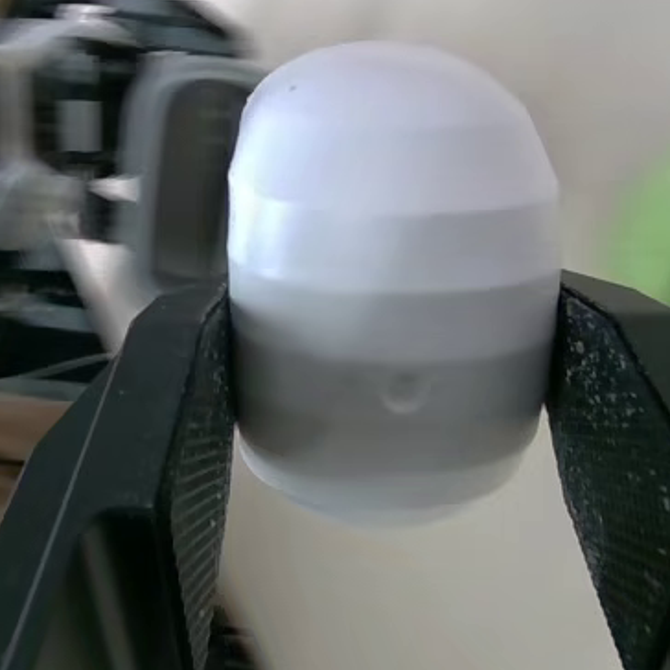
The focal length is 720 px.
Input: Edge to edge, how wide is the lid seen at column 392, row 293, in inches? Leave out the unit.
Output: 1.6
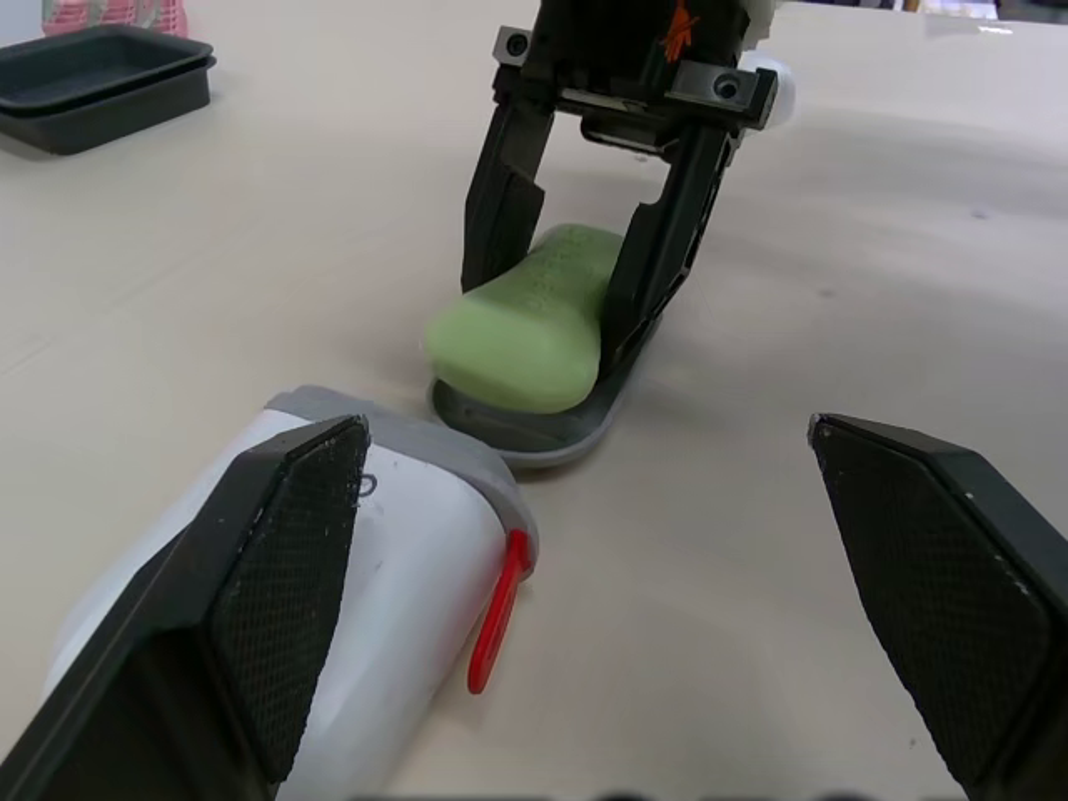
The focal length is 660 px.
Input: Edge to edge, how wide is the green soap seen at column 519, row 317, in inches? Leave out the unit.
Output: 1.5
